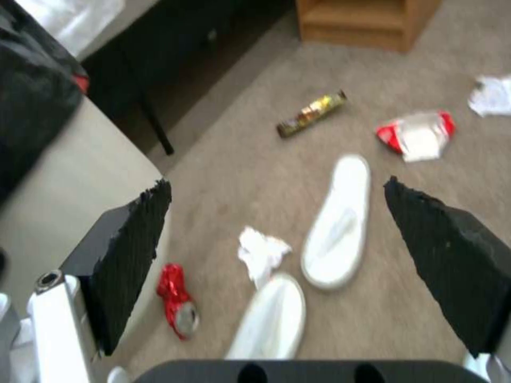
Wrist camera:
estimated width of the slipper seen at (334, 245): 0.096 m
